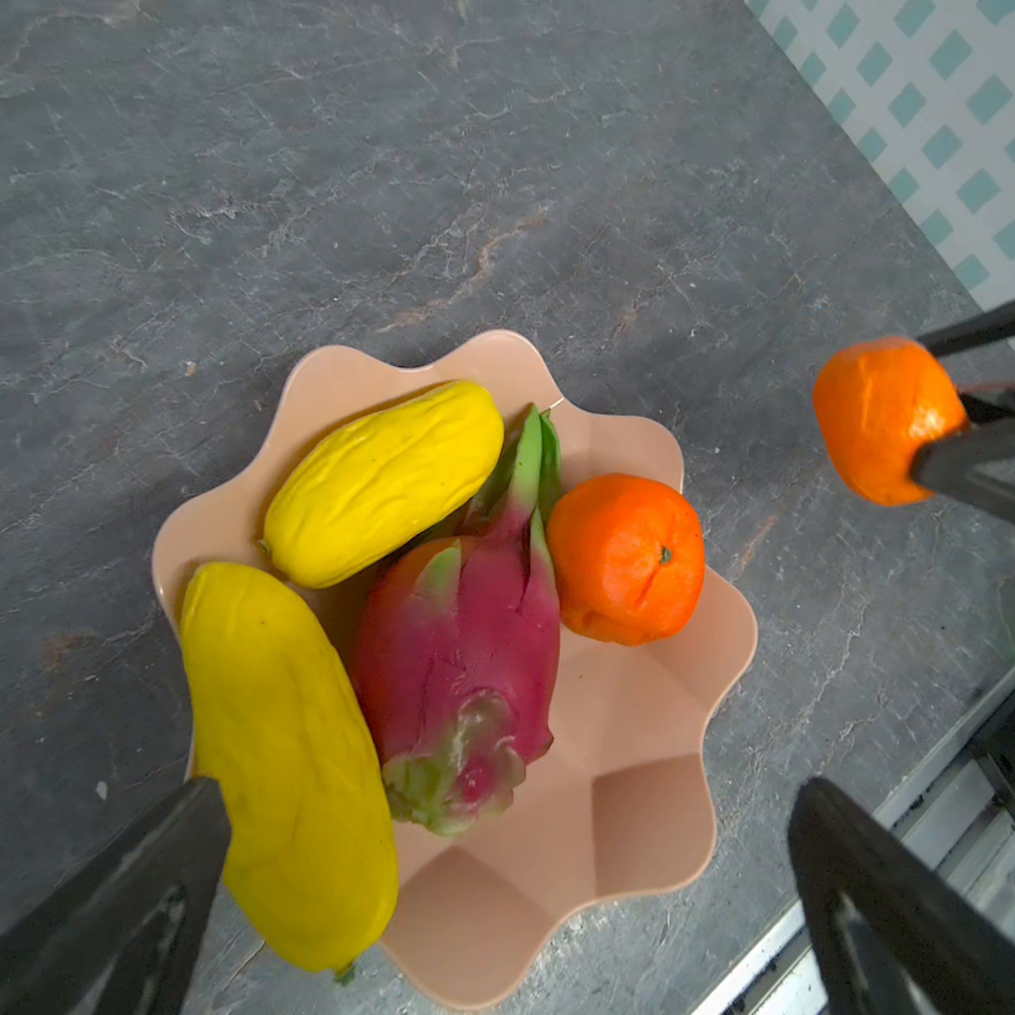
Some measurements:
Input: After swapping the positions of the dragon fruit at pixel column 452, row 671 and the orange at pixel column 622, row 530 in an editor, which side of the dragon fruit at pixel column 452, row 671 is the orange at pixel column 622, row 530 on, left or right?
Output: Left
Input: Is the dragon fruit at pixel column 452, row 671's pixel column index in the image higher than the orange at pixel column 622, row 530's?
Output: No
